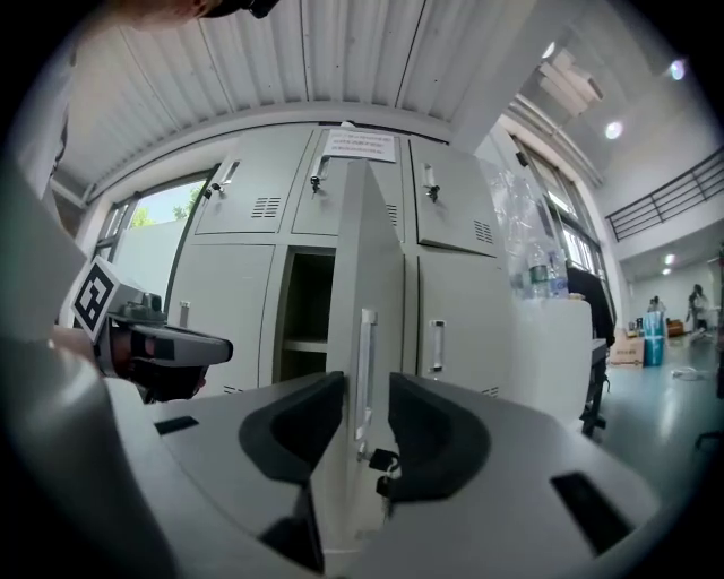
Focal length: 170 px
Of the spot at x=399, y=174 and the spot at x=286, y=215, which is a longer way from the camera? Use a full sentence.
Of the spot at x=399, y=174 and the spot at x=286, y=215, the more distant from the viewpoint is the spot at x=399, y=174.
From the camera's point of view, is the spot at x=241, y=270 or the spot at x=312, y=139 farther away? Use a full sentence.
Between the spot at x=312, y=139 and the spot at x=241, y=270, the one lying at greater depth is the spot at x=312, y=139.
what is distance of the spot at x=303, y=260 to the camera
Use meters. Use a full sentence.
From the viewpoint of this photo, the spot at x=303, y=260 is 0.415 metres away.
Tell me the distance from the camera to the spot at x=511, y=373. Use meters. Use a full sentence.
The z-distance from the camera to the spot at x=511, y=373 is 0.340 metres.
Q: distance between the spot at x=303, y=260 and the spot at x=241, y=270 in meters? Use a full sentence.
Between the spot at x=303, y=260 and the spot at x=241, y=270, the distance is 0.149 metres.
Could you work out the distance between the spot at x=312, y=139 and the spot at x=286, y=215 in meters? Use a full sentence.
The vector from the spot at x=312, y=139 to the spot at x=286, y=215 has a length of 0.310 metres.
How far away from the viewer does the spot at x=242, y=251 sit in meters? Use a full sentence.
The spot at x=242, y=251 lies at roughly 0.339 metres from the camera.
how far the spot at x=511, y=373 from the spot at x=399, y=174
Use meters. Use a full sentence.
The spot at x=511, y=373 and the spot at x=399, y=174 sit about 0.626 metres from each other.
